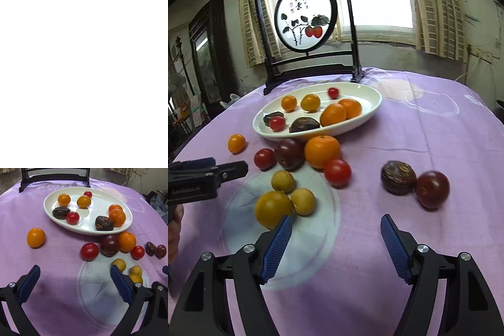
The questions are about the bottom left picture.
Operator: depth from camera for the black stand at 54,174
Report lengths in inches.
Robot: 14.4
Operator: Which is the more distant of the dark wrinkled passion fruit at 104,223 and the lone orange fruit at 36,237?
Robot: dark wrinkled passion fruit
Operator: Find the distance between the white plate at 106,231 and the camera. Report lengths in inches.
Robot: 6.2
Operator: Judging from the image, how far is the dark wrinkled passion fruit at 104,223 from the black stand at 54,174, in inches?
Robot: 15.7
